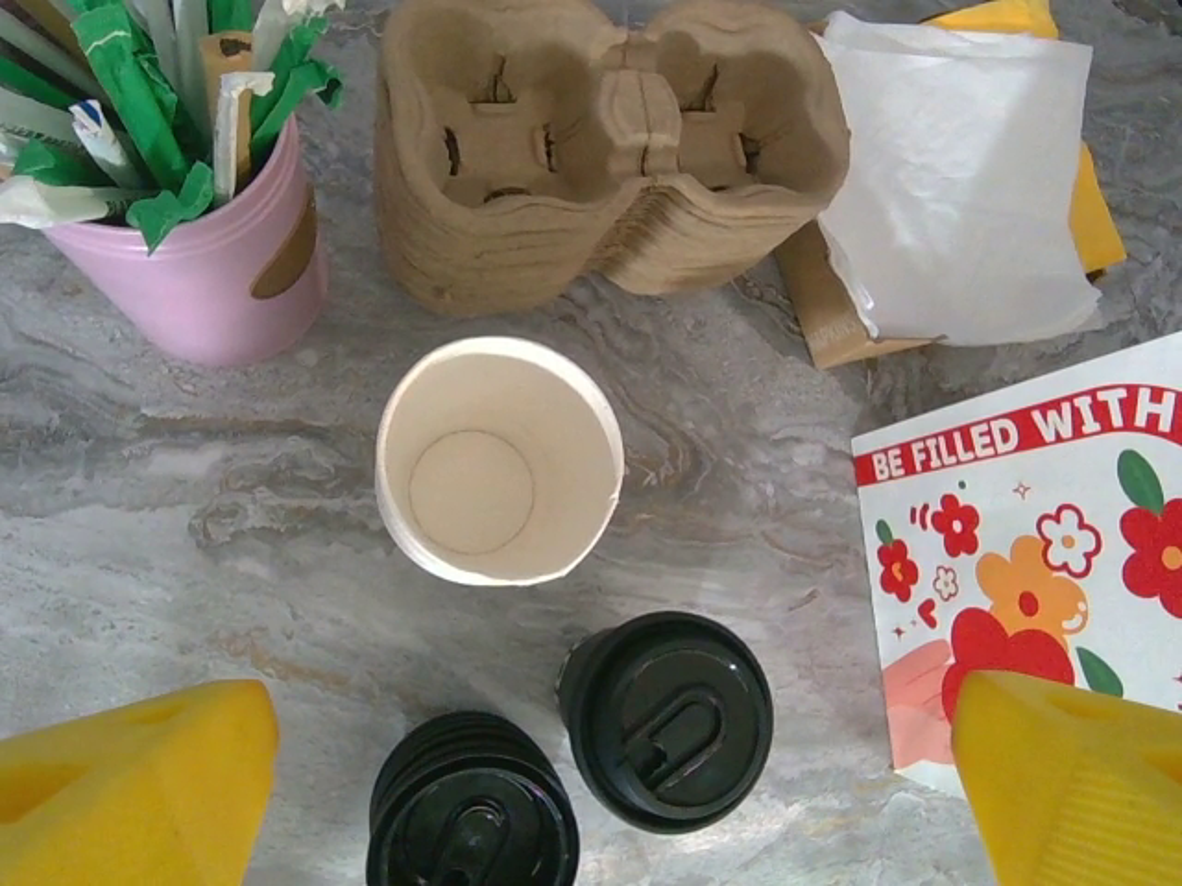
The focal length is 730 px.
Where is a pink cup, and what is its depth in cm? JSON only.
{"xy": [231, 290], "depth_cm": 30.1}
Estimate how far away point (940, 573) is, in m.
0.404
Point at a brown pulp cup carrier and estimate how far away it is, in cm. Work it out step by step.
Pixel: (556, 146)
Edge pixels: (375, 157), (846, 157)
Size in pixels = 846 − 375 = 471 px
Physical size ≈ 21.7 cm
Depth = focal length × physical size / size in pixels = 730 × 21.7 / 471 = 33.6 cm
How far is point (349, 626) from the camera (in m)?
0.379
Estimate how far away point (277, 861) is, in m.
0.351
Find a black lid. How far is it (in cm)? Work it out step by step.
Pixel: (671, 728)
Edge pixels: (646, 827), (700, 619)
Size in pixels = √((700 − 646)² + (827 − 619)²) = 215 px
Physical size ≈ 8.5 cm
Depth = focal length × physical size / size in pixels = 730 × 8.5 / 215 = 28.9 cm
